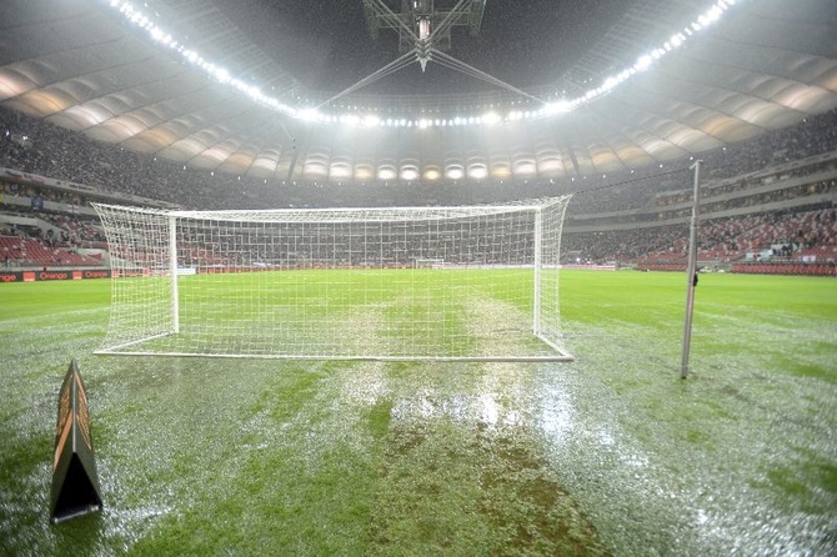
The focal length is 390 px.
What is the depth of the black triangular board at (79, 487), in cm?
197.4
